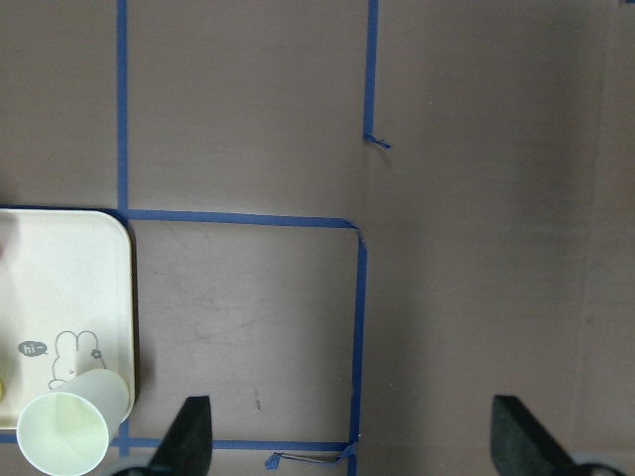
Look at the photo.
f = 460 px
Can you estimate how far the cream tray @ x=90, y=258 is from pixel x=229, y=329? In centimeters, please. 14.6 cm
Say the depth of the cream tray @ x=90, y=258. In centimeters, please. 43.1 cm
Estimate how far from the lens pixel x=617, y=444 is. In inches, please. 17.9 in
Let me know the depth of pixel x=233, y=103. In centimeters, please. 40.1 cm
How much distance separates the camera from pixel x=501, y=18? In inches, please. 15.1 in
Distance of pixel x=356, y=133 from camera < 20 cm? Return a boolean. False
